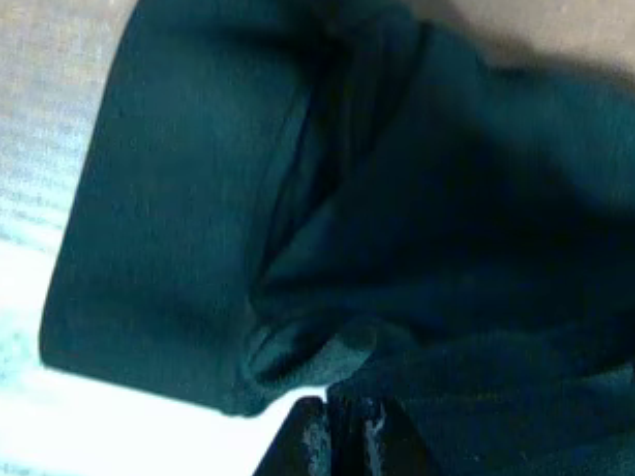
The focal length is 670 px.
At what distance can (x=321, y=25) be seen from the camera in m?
0.23

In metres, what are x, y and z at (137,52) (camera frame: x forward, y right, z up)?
(0.222, -0.059, 0.062)

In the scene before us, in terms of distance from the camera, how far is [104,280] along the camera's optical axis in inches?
9.28

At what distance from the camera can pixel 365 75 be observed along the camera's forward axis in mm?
223

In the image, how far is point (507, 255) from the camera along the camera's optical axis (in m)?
0.24

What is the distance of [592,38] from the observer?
236 mm

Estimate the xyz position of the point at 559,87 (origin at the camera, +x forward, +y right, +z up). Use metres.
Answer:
(0.231, 0.086, 0.053)

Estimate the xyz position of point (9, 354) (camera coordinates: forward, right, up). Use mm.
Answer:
(241, -107, -40)

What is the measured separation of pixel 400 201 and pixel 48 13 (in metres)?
0.13

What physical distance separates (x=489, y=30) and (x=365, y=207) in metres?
0.08

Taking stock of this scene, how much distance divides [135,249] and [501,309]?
12.9 cm

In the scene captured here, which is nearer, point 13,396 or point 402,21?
point 402,21

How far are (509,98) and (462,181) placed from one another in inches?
1.29

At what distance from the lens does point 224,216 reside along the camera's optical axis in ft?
0.77

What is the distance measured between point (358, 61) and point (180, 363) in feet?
0.40

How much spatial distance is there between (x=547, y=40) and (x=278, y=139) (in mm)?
103

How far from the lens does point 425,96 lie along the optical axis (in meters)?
0.22

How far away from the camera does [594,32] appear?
23.6 centimetres

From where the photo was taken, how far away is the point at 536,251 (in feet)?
0.79
